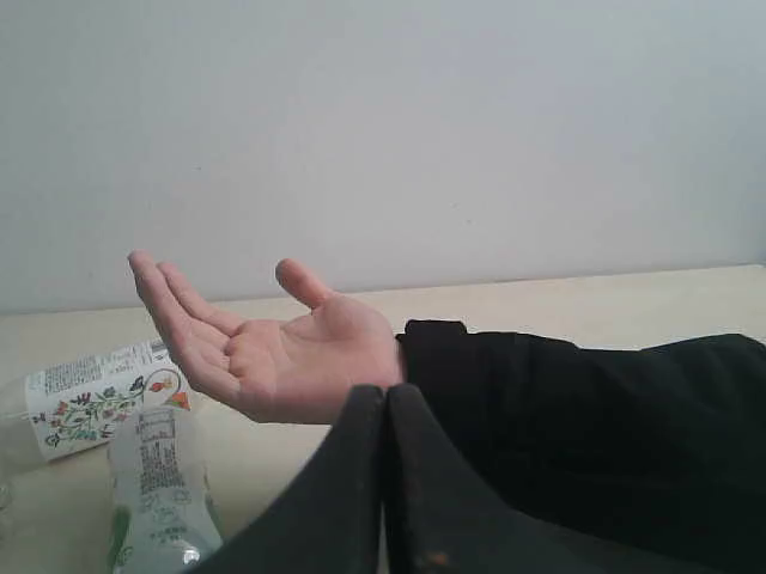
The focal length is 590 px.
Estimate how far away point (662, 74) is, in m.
0.596
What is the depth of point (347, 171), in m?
0.647
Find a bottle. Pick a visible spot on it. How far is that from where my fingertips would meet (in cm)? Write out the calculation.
Where the fingertips would meet: at (378, 419), depth ≈ 12.0 cm
Bottle: at (163, 525), depth ≈ 31.1 cm
Forward = object depth - fingertip depth = 31.1 - 12.0 = 19.1 cm
Right of the fingertips ≈ -11.3 cm
Down from the fingertips ≈ 10.6 cm
Distance = √(forward² + right² + down²) = √(19.1² + (-11.3)² + 10.6²) = 24.6 cm
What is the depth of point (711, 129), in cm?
61.8
